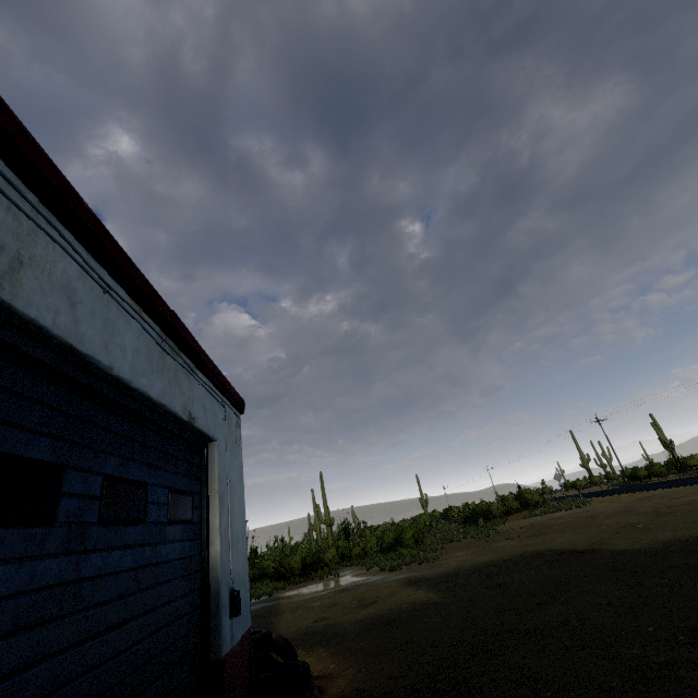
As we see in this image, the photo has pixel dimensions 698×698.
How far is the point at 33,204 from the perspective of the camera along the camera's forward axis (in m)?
2.08

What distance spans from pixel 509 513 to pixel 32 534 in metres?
35.6

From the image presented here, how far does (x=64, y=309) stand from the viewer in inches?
87.9

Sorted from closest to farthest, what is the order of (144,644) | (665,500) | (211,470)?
(144,644), (211,470), (665,500)

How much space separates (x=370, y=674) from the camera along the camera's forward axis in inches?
201

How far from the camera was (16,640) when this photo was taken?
175cm

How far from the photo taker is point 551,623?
578 cm

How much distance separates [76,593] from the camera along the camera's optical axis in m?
2.17

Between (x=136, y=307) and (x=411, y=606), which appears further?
(x=411, y=606)

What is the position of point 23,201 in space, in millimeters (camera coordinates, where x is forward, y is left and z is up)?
(2031, 1895, 860)

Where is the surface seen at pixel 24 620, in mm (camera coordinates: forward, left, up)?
(1803, 1676, -1400)

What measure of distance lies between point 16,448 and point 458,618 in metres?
8.20

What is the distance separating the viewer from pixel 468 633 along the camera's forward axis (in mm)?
6199

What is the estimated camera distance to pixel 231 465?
5.35m

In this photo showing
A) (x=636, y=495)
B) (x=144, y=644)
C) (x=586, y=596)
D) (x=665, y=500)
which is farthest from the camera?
(x=636, y=495)

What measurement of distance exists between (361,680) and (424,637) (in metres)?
1.83

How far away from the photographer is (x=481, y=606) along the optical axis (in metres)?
7.61

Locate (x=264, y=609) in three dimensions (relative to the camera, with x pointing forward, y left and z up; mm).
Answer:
(13742, 3328, -10242)

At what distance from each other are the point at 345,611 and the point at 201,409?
9197 millimetres

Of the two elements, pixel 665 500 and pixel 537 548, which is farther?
pixel 665 500

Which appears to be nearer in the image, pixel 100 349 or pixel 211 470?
pixel 100 349

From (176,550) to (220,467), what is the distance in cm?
135

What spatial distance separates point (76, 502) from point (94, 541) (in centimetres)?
33
